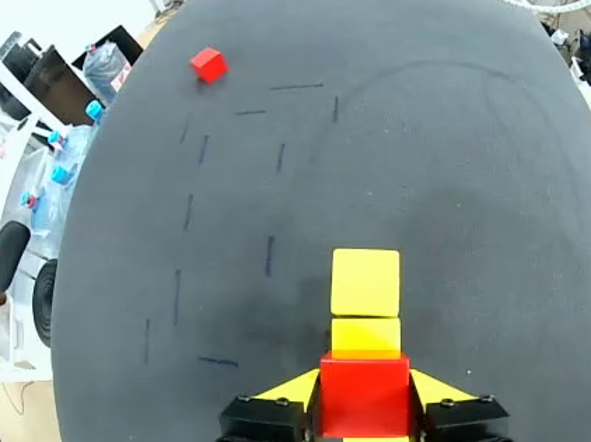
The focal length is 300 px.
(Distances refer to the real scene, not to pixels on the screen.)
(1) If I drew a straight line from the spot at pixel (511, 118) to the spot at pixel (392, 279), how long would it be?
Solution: 26.2 cm
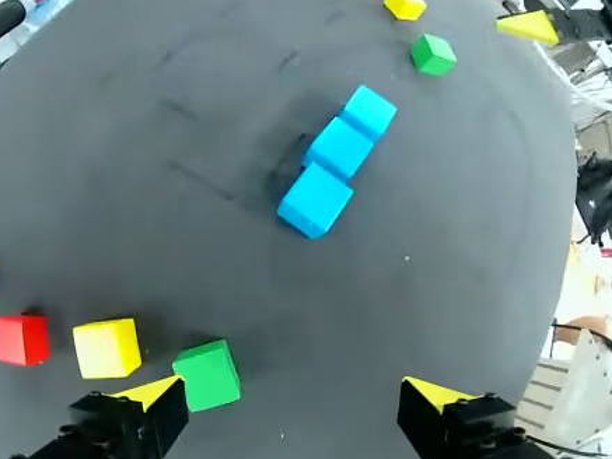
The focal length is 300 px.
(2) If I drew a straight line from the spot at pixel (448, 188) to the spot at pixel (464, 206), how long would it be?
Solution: 2.1 cm
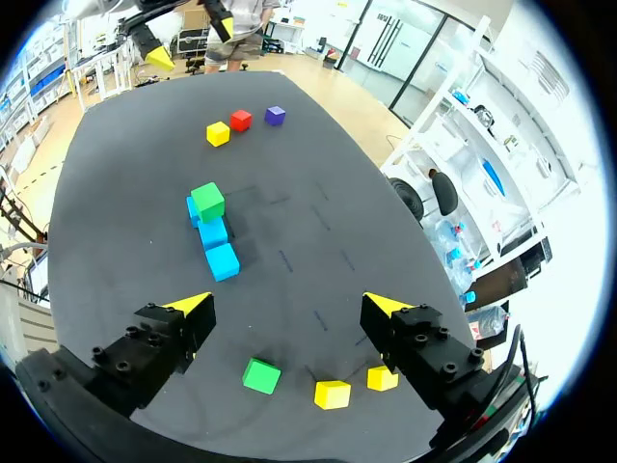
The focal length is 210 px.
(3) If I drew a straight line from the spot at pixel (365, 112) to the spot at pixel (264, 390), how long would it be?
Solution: 291.3 cm
